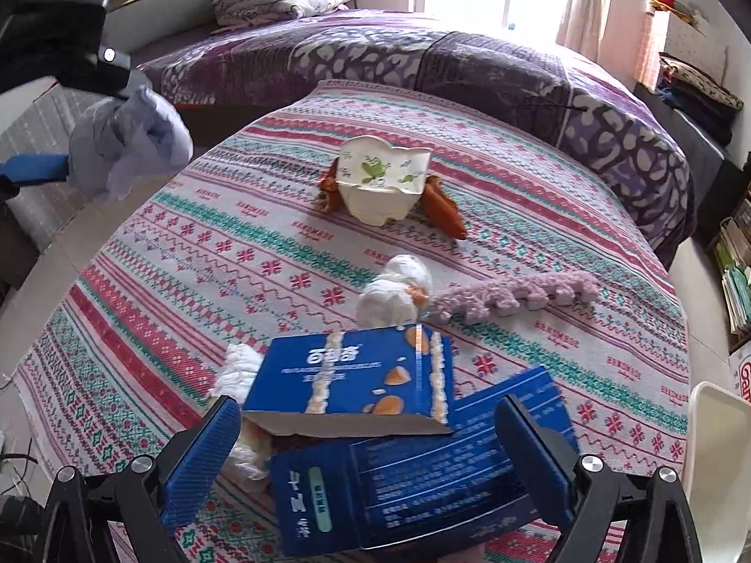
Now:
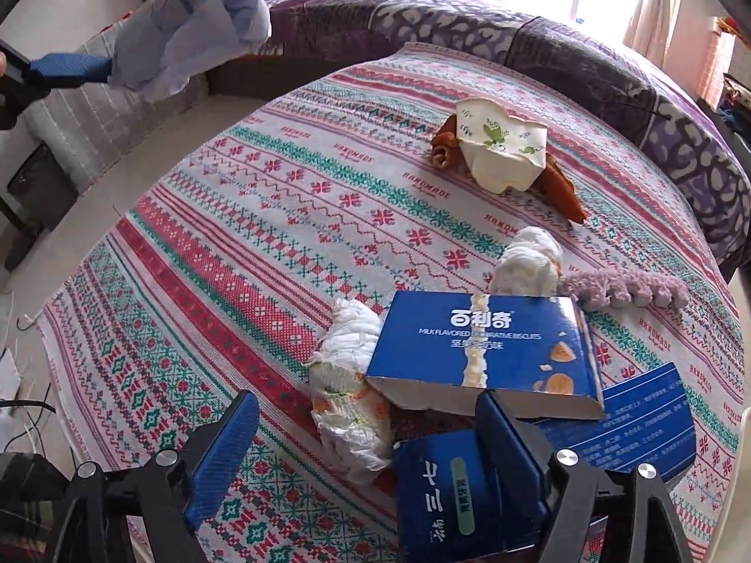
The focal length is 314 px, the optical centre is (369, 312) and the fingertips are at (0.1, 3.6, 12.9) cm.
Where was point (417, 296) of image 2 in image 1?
[285, 340]
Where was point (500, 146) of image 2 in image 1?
[379, 181]
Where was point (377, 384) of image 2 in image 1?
[250, 415]
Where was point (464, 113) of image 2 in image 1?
[345, 155]
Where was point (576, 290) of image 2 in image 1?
[448, 308]
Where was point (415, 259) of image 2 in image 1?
[295, 302]
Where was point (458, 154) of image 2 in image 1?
[338, 196]
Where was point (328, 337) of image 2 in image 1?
[218, 377]
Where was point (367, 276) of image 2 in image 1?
[256, 322]
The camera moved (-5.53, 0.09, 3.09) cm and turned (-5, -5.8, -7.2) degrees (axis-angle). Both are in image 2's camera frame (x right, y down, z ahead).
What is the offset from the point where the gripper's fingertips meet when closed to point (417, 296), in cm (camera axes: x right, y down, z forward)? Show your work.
Match in image 1: (285, 340)
Lens distortion: small
Corrected for the turn = (285, 340) rotated by (5, 5.8, 7.2) degrees = (317, 304)
Shift in x = 317 - 417 = -100 px
Pixels from centre = 317 - 369 = -52 px
Depth = (focal length * move right - pixels from centre * move ahead) / shift = (314 * (-5.53) - (-52) * 3.09) / (-100) = (-1736.42 - (-160.68)) / (-100) = -1575.74 / (-100) = 15.8 cm
Right of the camera = (x - centre x) * depth / focal length = (417 - 369) * 15.8 / 314 = 2.4 cm
Down from the camera = (y - centre y) * depth / focal length = (296 - 312) * 15.8 / 314 = -0.8 cm
Offset = (right, down, depth) - fingertips = (2.4, -0.8, 15.8) - (0.1, 3.6, 12.9) = (2.3, -4.4, 2.9) cm
Would closing now pinch that exact spot? no
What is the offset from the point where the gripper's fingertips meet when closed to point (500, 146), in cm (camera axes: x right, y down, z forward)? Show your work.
Match in image 1: (379, 181)
Lens distortion: too large to triangulate
Depth ~ 21.1 cm
Right of the camera ~ 10.5 cm
Down from the camera ~ -13.3 cm
Offset = (right, down, depth) - fingertips = (10.5, -13.3, 21.1) - (0.1, 3.6, 12.9) = (10.4, -16.9, 8.2) cm
Would closing now pinch that exact spot? no
